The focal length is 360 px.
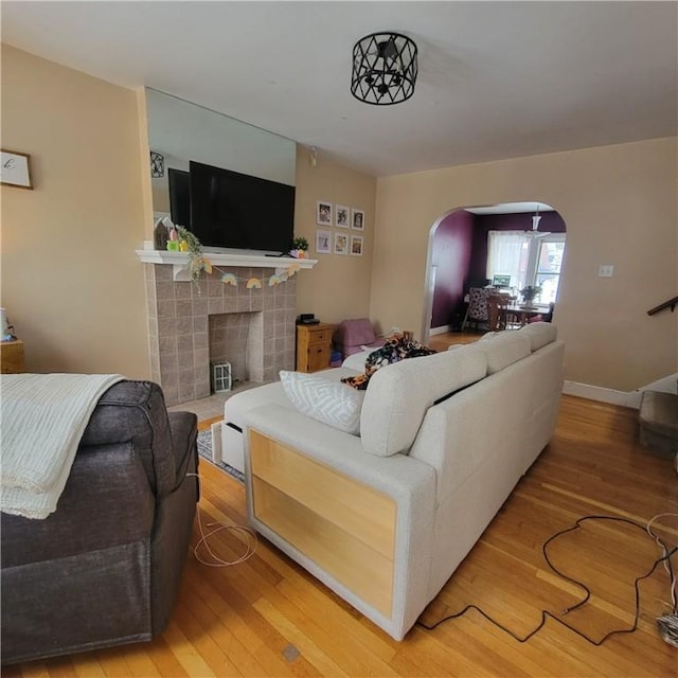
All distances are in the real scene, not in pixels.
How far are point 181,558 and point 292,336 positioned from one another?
280 centimetres

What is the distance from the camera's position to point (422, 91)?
8.07ft

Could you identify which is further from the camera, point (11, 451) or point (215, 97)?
point (215, 97)

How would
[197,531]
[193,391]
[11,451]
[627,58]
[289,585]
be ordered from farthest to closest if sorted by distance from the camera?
[193,391], [627,58], [197,531], [289,585], [11,451]

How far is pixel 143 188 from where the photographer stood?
2.84 m

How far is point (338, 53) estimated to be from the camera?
6.81 feet

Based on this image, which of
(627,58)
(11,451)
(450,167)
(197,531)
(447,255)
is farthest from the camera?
(447,255)

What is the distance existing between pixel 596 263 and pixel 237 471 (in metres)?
3.76

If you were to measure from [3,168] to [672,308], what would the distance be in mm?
5178

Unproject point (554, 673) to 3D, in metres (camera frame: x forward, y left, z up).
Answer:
(1.14, -0.68, -1.05)

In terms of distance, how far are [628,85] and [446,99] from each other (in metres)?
1.11

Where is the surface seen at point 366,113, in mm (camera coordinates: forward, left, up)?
(2877, -214, 1783)

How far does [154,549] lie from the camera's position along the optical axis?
3.43 ft

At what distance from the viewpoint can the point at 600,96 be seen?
8.11 ft

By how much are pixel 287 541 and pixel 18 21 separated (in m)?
2.94

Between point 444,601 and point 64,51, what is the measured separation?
350 cm

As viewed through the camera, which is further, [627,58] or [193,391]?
[193,391]

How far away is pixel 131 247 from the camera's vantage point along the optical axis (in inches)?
112

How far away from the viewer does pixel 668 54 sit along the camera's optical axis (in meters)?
1.97

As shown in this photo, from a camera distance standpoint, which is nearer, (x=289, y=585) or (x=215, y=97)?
(x=289, y=585)

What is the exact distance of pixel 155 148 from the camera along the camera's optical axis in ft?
8.95

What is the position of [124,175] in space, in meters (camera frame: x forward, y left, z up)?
(2.73, 1.61, 1.23)

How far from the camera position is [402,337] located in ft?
7.43
